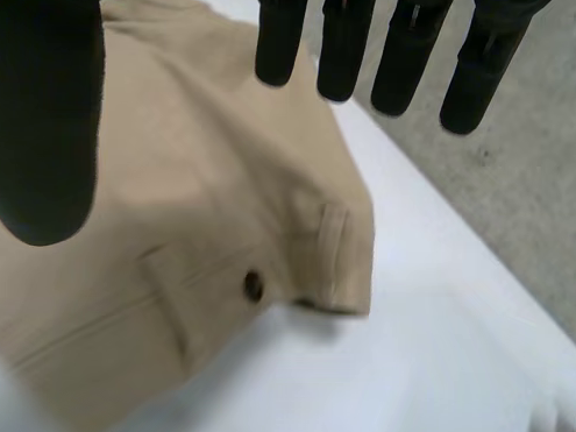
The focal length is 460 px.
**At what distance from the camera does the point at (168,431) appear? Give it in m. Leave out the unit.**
0.196

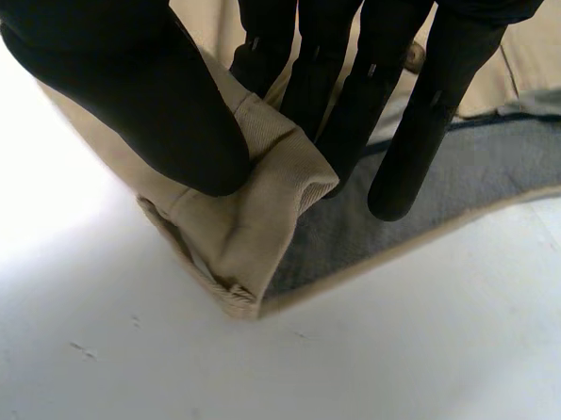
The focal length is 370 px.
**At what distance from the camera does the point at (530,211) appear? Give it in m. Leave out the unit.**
0.171

